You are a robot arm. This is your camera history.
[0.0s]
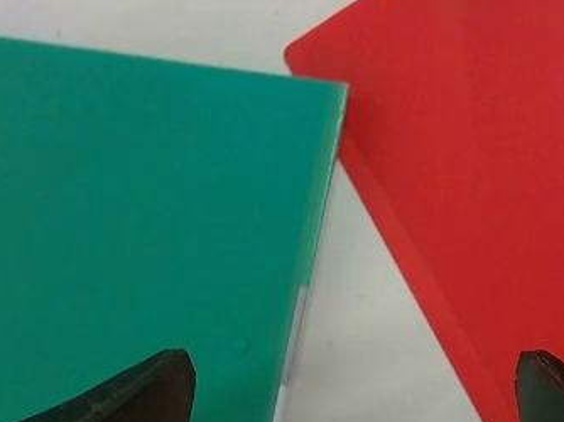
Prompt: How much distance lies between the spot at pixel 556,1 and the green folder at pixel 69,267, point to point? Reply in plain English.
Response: A straight line from the spot at pixel 556,1 to the green folder at pixel 69,267 would be 23.7 cm long.

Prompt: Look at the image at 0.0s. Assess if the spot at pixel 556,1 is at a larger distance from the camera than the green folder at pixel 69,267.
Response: Nope.

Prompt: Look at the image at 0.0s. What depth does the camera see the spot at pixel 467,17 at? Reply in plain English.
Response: The spot at pixel 467,17 sits 27.6 cm from the camera.

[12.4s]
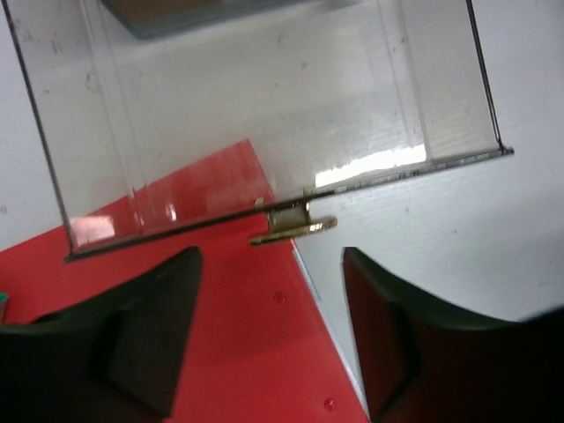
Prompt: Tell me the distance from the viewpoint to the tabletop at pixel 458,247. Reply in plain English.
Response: The range from the camera to the tabletop at pixel 458,247 is 26.7 cm.

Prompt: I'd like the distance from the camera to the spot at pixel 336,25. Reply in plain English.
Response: In camera coordinates, the spot at pixel 336,25 has a depth of 25.9 cm.

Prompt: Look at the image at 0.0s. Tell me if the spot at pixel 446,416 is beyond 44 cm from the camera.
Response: Nope.

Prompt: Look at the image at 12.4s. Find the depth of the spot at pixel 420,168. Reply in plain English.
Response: In camera coordinates, the spot at pixel 420,168 has a depth of 26.4 cm.

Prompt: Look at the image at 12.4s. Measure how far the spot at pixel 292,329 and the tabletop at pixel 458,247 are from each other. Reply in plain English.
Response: Measured in 3D, the distance from the spot at pixel 292,329 to the tabletop at pixel 458,247 is 14.4 cm.

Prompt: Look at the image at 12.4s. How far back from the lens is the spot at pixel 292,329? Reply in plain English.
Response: Along the camera's viewing axis, the spot at pixel 292,329 is 24.9 cm out.

